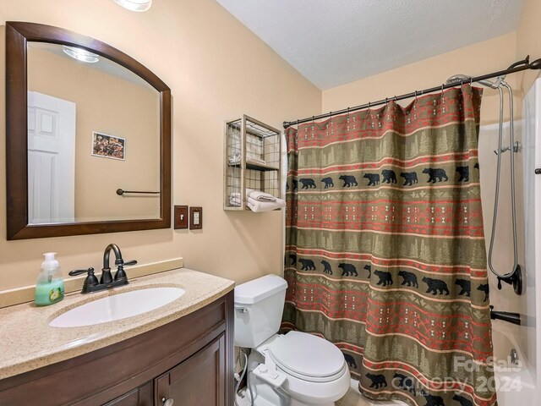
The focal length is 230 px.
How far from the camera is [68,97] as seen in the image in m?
0.90

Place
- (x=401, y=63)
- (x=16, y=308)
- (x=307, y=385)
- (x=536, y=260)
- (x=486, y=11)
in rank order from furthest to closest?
(x=401, y=63), (x=486, y=11), (x=307, y=385), (x=536, y=260), (x=16, y=308)

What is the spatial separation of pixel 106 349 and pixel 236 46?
175cm

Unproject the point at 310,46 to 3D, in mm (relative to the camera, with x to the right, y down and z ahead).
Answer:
(311, -1213, 1789)

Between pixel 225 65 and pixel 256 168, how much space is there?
70 cm

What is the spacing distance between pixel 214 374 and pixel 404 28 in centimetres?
229

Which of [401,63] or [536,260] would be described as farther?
[401,63]

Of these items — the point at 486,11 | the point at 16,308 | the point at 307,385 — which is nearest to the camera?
the point at 16,308

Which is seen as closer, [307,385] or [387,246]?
[307,385]

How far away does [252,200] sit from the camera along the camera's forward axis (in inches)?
56.4

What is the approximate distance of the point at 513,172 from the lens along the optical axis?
1.39 m

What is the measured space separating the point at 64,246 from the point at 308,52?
2.01 m

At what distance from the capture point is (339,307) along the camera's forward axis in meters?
1.74

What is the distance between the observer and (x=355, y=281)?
5.58ft

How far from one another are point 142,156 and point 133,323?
773mm

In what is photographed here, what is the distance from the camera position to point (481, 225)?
1270mm

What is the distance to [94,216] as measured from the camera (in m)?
0.96

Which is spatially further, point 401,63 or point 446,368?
point 401,63

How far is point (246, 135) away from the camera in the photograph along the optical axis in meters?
1.50

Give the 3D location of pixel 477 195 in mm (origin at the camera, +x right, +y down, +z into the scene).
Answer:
(1141, -40, 1276)

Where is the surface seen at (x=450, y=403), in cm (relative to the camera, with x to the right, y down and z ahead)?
(106, 117, 136)

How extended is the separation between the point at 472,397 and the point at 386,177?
1.31 metres

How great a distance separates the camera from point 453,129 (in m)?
1.36
